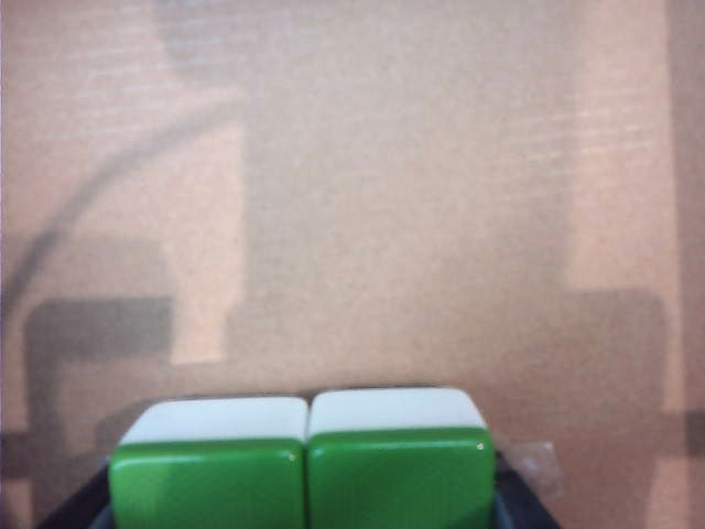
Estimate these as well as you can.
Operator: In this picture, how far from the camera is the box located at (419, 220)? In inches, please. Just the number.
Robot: 4.2
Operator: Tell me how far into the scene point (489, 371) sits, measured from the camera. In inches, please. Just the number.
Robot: 4.4
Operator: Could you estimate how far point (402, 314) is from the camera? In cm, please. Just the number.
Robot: 10.9
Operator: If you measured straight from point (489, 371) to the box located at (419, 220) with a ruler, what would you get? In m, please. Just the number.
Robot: 0.037
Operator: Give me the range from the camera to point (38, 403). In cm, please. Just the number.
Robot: 10.8
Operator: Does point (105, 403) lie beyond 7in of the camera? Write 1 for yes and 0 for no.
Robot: 0
